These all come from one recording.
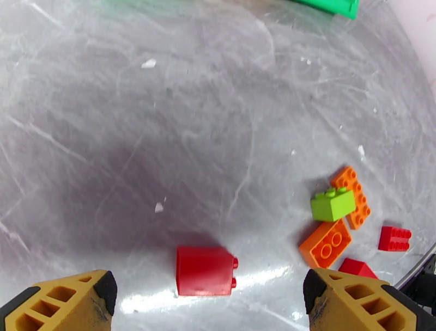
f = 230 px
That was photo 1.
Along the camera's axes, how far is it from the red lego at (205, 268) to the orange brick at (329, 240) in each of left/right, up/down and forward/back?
11.4 cm to the right / 0.3 cm up / 3.5 cm forward
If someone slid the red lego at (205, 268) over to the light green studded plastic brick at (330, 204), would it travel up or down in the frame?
up
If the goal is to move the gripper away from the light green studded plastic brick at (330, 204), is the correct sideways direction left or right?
left
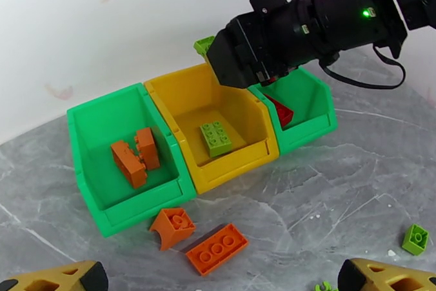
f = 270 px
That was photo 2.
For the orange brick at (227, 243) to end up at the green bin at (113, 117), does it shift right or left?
left
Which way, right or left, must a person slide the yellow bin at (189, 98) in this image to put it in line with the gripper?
right
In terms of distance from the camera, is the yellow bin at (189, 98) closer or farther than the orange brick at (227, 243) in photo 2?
farther
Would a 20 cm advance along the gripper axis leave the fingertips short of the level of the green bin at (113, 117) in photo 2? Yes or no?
yes
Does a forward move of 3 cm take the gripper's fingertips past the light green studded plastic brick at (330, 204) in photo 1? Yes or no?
no
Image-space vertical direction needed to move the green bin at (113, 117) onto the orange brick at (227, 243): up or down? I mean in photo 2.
down
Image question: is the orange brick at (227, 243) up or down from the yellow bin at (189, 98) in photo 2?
down
